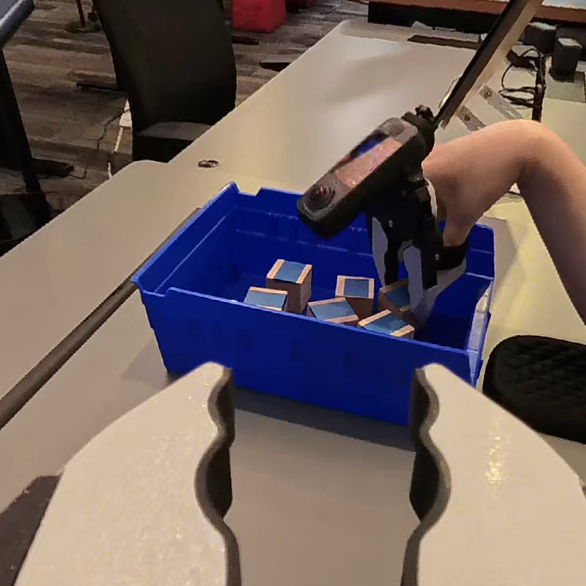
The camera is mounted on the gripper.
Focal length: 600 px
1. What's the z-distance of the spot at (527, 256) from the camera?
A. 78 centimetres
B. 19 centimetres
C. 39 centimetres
A
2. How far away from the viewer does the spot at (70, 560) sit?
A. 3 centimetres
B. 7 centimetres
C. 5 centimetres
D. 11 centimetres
B
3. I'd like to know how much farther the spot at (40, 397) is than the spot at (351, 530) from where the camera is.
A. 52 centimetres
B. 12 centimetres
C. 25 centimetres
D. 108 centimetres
B
